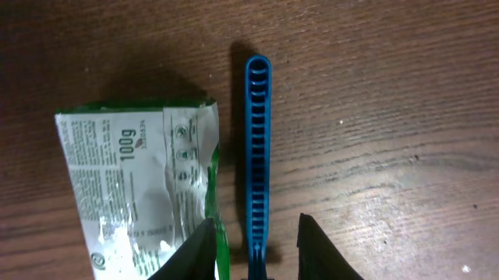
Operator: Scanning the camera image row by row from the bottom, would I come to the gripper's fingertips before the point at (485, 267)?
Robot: no
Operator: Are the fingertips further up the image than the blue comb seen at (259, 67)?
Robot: no
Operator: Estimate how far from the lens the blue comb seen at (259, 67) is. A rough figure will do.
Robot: around 0.10m
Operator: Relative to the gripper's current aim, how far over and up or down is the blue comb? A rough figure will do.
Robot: right: 0.00m; up: 0.05m
